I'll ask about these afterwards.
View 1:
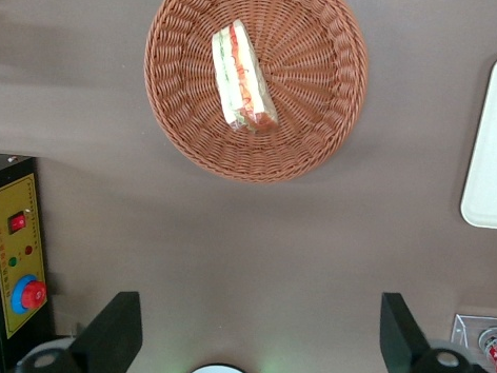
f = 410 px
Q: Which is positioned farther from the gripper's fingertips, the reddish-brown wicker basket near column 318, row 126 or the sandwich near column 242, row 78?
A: reddish-brown wicker basket
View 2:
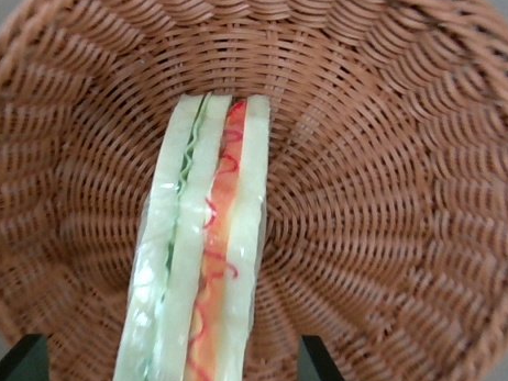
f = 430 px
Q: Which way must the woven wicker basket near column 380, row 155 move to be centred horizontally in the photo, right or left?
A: left
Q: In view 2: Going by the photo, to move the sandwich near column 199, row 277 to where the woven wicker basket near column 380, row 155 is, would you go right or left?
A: right
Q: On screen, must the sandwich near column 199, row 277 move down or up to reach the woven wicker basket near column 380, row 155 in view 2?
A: up
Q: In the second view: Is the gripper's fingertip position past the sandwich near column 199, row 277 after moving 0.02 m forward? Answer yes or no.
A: yes
